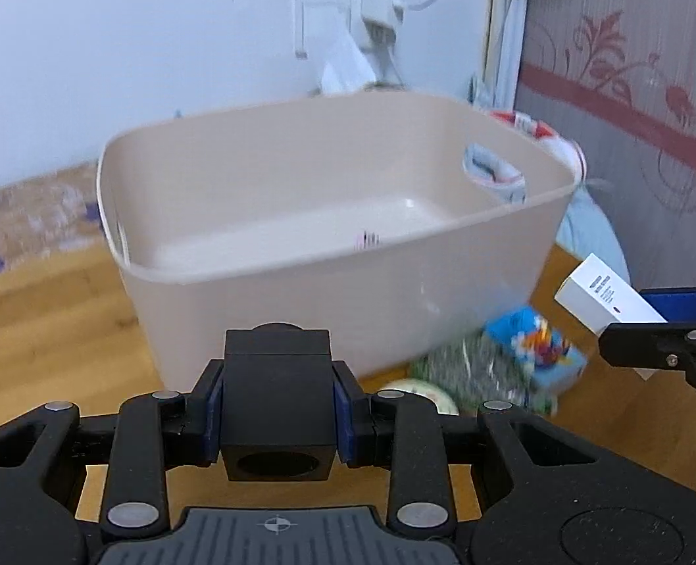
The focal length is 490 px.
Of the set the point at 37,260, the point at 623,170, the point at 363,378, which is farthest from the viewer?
the point at 623,170

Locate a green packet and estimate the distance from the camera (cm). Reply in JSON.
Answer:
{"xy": [471, 371], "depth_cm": 29.2}

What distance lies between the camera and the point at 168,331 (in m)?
0.223

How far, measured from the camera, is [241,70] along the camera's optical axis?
23.99 inches

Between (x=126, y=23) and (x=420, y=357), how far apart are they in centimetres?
50.4

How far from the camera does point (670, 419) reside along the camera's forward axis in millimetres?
296

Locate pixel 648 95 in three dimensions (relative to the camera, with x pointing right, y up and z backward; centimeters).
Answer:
(48.0, 27.6, -61.8)

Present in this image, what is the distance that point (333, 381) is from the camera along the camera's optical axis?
0.432ft

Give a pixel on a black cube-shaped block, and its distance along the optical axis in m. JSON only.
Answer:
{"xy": [278, 391], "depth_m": 0.129}

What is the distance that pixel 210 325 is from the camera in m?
0.222

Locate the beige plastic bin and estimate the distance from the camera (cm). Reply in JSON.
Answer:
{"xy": [280, 298], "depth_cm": 22.5}

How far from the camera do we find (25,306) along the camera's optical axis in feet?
1.126

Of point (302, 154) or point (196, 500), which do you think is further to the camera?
point (302, 154)

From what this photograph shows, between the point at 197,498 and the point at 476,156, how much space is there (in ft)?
1.122

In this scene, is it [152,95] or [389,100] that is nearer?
[389,100]

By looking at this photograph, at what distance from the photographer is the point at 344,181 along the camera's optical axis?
1.474 ft

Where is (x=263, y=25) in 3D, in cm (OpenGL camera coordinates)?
(-10.5, 34.5, -58.7)

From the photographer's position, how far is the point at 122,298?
1.186 ft

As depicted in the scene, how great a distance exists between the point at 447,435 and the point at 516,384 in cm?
21.9

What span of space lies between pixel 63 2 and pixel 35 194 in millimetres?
235
